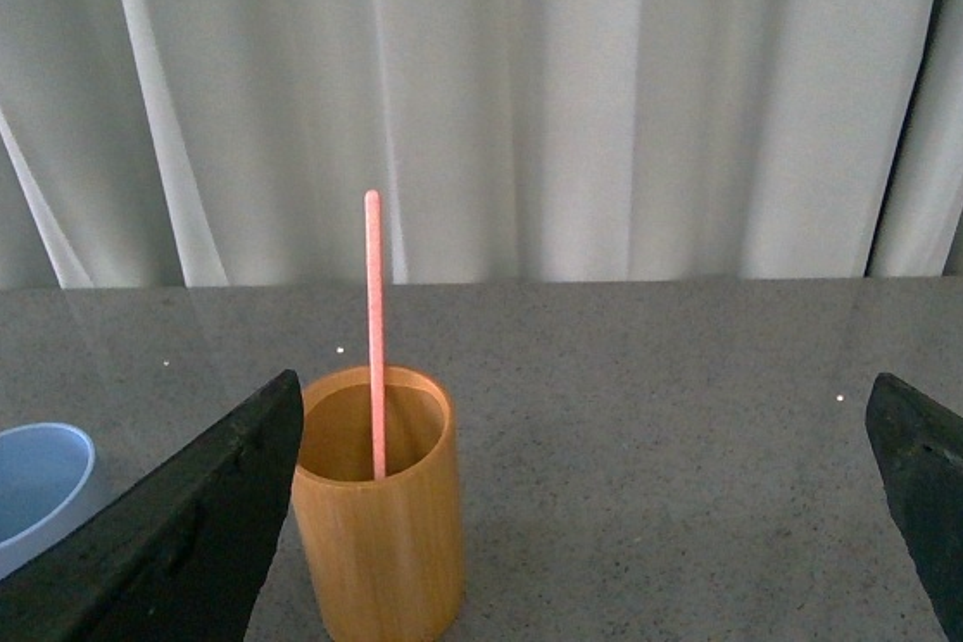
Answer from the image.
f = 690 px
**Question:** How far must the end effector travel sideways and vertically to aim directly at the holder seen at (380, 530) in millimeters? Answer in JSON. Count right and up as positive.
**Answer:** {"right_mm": -67, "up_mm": -189}

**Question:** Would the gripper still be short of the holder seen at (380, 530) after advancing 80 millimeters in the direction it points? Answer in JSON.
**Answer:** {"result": true}

